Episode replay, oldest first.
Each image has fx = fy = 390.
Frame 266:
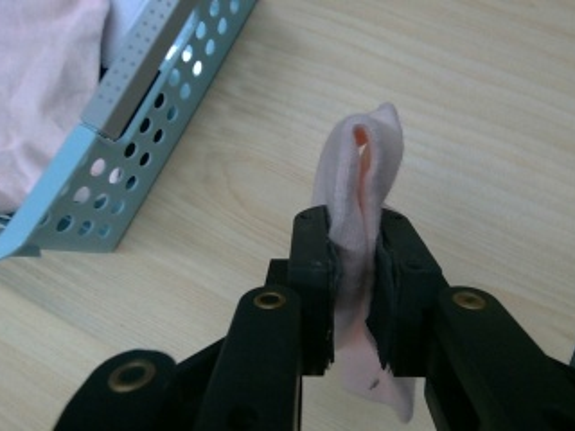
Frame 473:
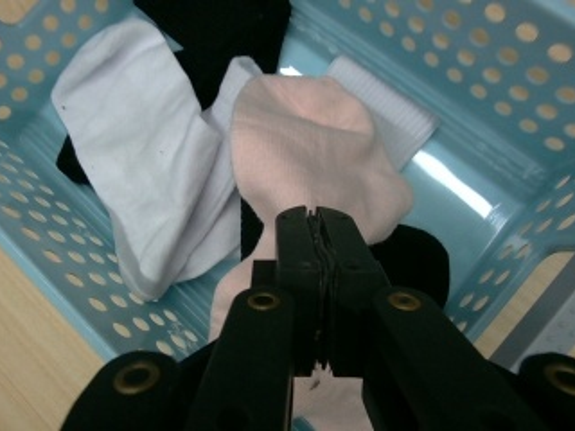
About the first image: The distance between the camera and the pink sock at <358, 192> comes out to 9.9 cm.
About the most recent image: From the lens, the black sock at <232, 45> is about 22.3 cm away.
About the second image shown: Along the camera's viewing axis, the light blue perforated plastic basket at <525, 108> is 19.2 cm out.
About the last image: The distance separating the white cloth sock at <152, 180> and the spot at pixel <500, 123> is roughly 18.7 cm.
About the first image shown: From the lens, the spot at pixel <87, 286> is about 23.6 cm away.
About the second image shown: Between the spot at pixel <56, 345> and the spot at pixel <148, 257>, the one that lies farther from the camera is the spot at pixel <56, 345>.
